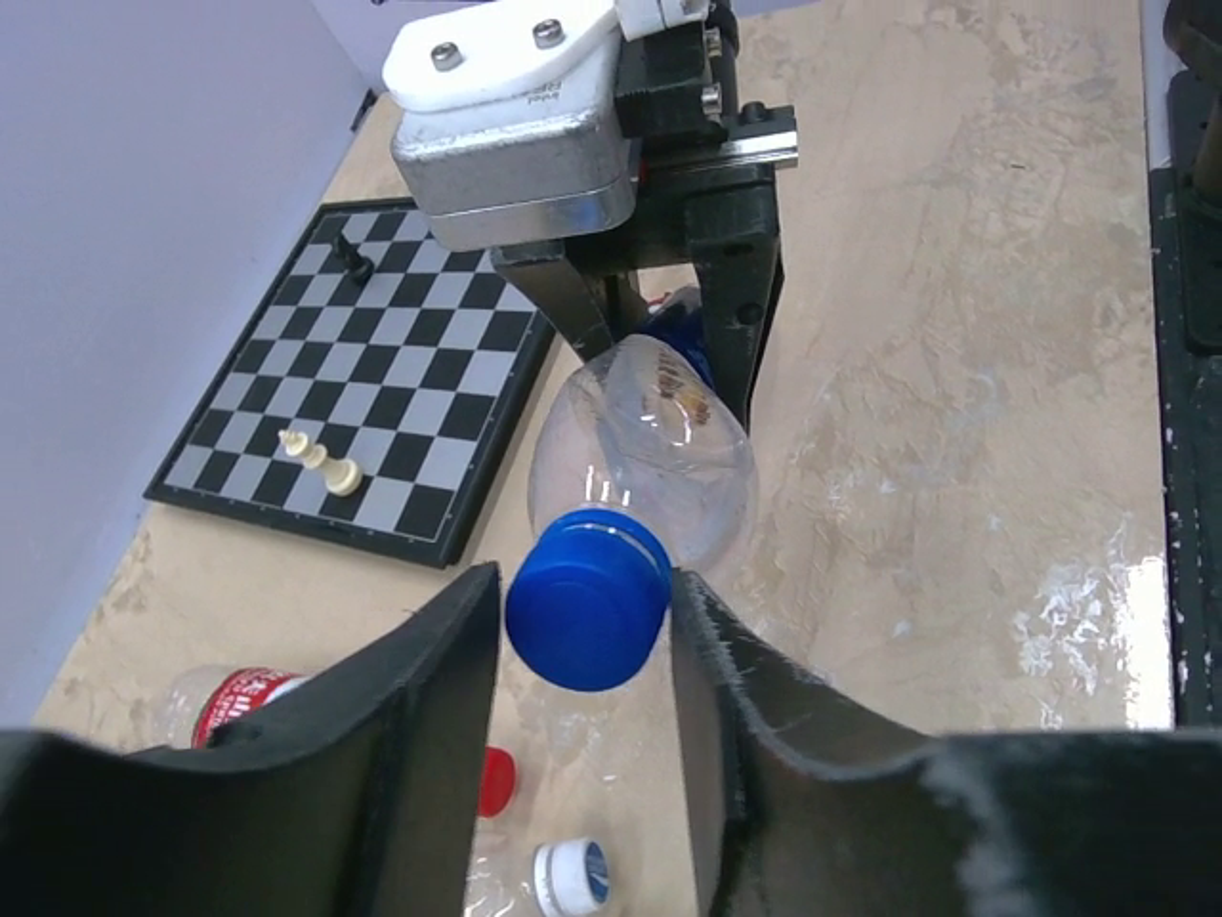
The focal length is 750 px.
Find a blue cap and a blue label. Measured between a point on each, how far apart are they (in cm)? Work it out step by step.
Blue cap: at (587, 600), depth ≈ 13.4 cm
Blue label: at (596, 864), depth ≈ 32.9 cm
Offset across the image ≈ 15.3 cm
Depth offset = 32.9 − 13.4 = 19.5 cm
Distance = √(offset across the image² + depth offset²) = √(15.3² + 19.5²) = 24.8 cm
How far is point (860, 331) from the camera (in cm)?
44.6
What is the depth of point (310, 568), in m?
0.516
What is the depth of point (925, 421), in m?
0.404
